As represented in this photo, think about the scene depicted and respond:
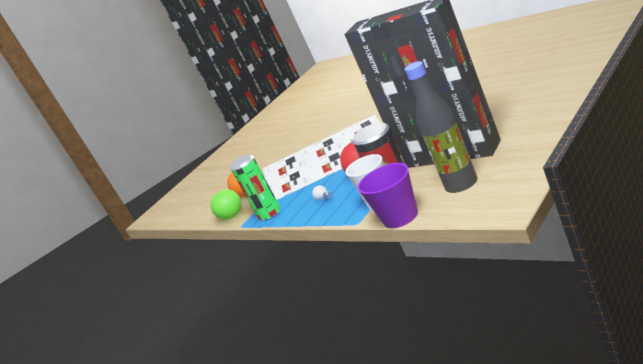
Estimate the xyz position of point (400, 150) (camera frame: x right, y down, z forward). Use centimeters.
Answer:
(15.1, -6.1, 137.1)

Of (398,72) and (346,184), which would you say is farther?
(346,184)

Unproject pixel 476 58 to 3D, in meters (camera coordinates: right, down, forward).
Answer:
(0.376, -0.299, 1.738)

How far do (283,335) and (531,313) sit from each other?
0.893 m

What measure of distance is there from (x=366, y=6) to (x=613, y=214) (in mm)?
1200

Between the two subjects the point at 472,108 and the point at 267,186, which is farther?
the point at 267,186

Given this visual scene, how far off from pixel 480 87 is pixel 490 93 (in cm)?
26.5

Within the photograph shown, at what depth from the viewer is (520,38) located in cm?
173.0

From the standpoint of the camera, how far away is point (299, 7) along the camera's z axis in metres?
2.243

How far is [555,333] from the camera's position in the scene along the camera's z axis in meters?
2.007

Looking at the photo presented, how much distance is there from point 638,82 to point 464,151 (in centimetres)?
30.8

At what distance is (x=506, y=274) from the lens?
2323mm

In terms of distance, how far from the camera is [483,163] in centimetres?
127.9

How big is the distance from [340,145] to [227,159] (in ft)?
1.282

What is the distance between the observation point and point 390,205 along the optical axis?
3.881 ft

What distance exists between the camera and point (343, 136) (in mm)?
1674

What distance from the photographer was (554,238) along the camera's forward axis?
7.304 feet

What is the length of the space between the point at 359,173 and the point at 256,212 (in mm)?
261

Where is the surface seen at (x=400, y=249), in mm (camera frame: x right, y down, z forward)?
(301, 258, 2720)

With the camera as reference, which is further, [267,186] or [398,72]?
[267,186]

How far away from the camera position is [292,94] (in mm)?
2147
